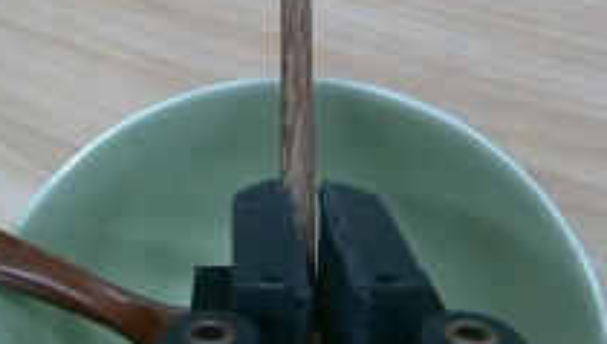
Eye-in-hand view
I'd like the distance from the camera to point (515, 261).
The camera sees point (515, 261) at a depth of 13.9 centimetres.
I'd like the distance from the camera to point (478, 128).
The camera sees point (478, 128) at a depth of 23.0 centimetres.
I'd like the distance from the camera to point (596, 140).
The camera sees point (596, 140) at a depth of 22.6 centimetres.
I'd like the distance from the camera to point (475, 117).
The camera sees point (475, 117) at a depth of 23.3 centimetres.
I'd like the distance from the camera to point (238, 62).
The camera sees point (238, 62) at a depth of 25.1 centimetres.
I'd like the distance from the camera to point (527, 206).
The camera sees point (527, 206) at a depth of 13.4 centimetres.
